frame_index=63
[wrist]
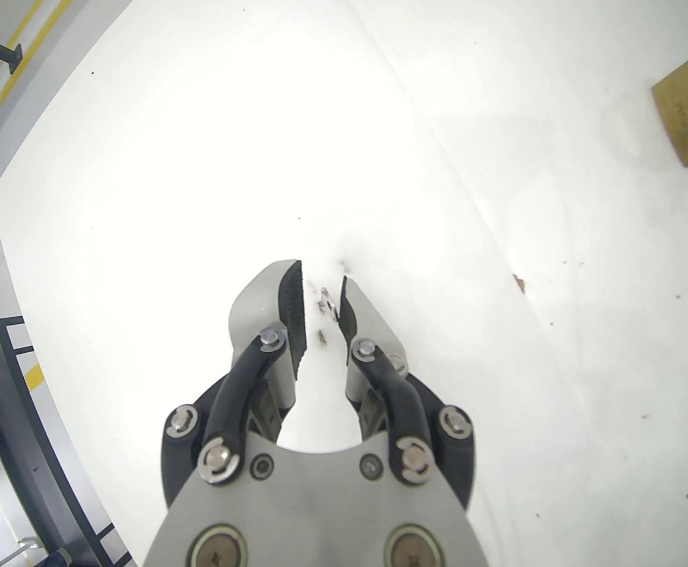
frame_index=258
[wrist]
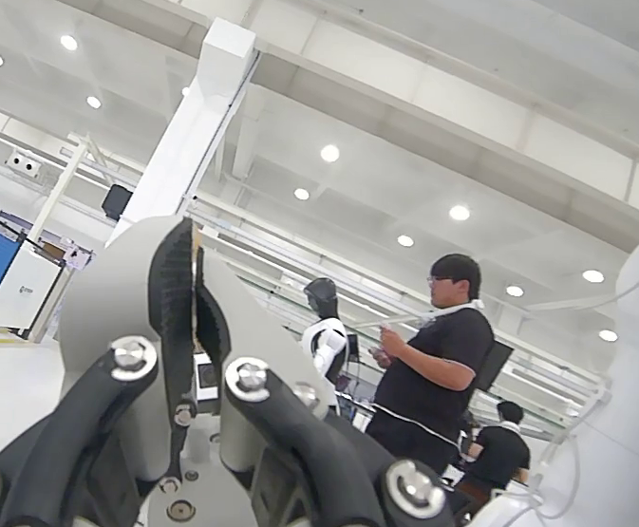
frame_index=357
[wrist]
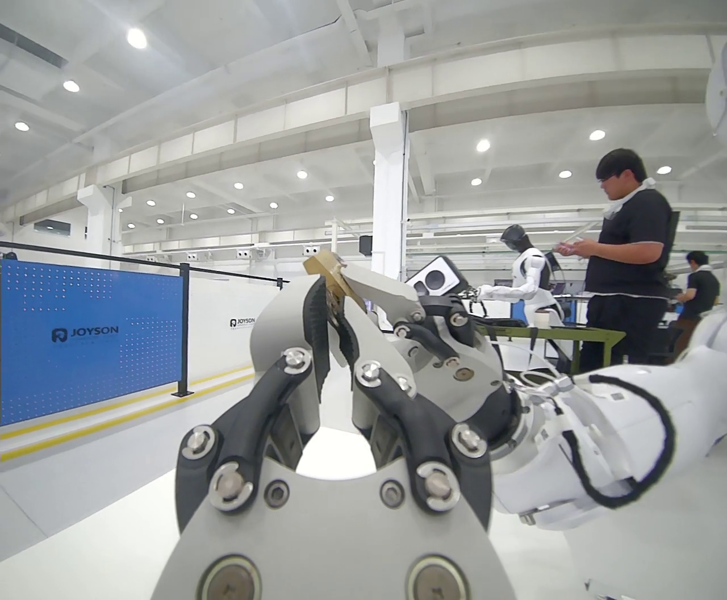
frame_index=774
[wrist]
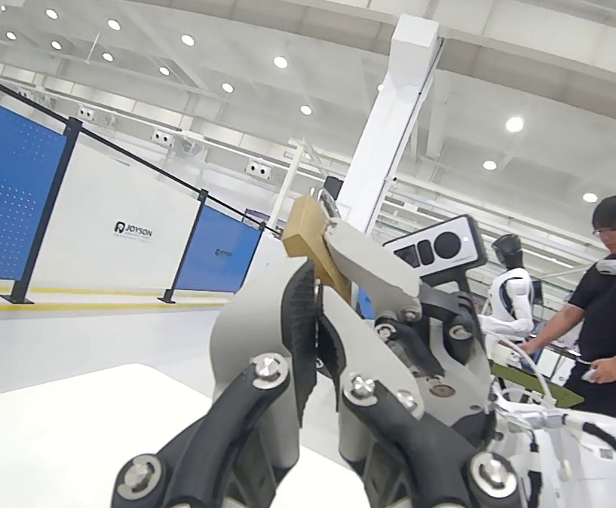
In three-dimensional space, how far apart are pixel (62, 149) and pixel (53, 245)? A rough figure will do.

61 cm

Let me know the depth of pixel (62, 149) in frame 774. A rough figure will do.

221 cm

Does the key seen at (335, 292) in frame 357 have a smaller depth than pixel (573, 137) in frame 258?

yep

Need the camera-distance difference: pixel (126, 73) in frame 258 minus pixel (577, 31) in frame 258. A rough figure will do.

139 cm

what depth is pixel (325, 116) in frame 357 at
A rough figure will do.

389 cm

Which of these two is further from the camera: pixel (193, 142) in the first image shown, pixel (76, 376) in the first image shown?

pixel (76, 376) in the first image shown

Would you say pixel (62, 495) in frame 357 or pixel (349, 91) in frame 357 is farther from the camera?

pixel (349, 91) in frame 357

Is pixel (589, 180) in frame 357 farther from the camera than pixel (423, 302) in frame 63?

yep

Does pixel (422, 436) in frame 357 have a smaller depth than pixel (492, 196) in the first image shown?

yep

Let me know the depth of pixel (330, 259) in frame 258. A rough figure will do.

797 cm

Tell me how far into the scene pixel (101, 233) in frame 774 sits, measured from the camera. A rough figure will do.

268 cm

